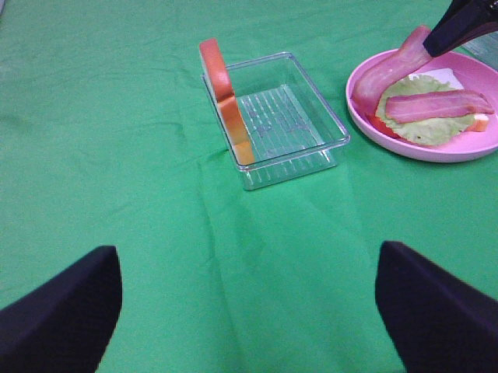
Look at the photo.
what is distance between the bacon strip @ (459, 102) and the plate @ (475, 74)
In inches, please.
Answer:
3.8
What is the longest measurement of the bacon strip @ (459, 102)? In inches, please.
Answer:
5.1
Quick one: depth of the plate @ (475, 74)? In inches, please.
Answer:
21.0
